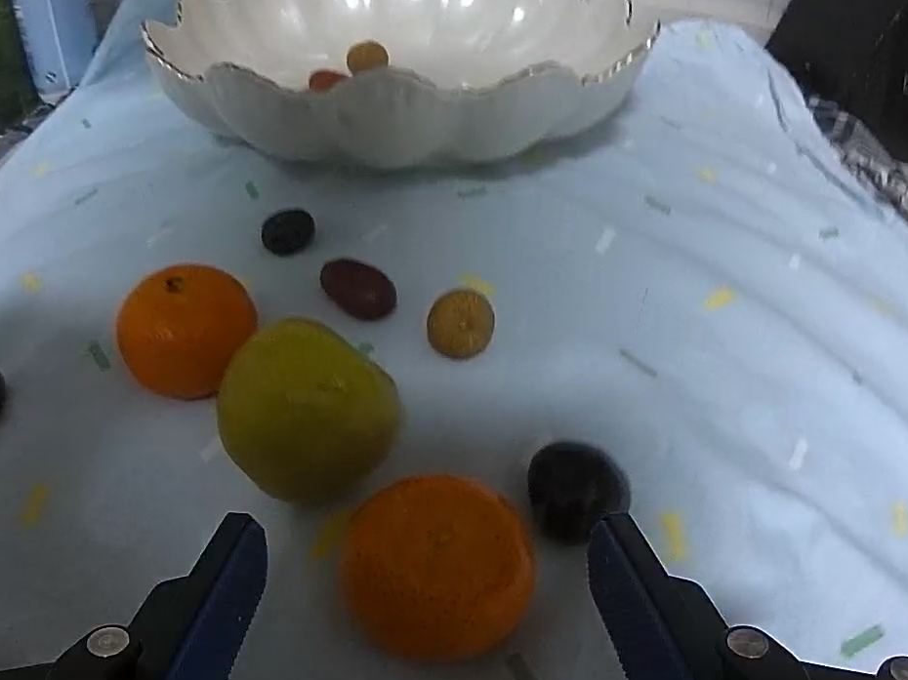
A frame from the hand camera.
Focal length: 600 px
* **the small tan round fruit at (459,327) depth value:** 19.2 cm
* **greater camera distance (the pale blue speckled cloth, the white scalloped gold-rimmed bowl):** The white scalloped gold-rimmed bowl
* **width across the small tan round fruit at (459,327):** 2.2 cm
